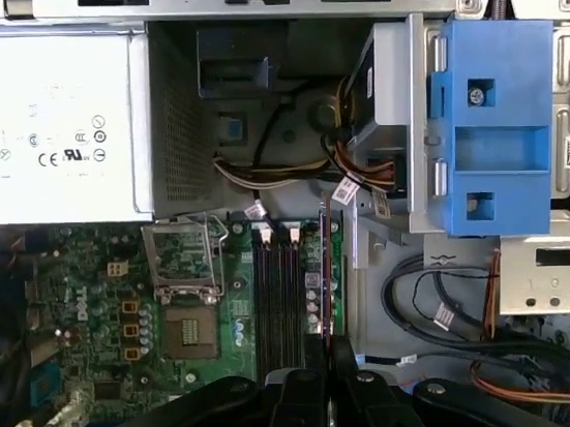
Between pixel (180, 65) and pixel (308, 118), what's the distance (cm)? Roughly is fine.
Roughly 13 cm.
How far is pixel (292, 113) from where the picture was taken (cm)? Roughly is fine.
Roughly 32 cm.
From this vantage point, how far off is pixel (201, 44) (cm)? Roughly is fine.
That's 17 cm.
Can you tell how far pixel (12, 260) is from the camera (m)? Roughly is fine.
About 0.28 m from the camera.
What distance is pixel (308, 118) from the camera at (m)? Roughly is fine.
Maybe 0.32 m.
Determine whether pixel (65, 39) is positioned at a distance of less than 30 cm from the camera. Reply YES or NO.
YES.
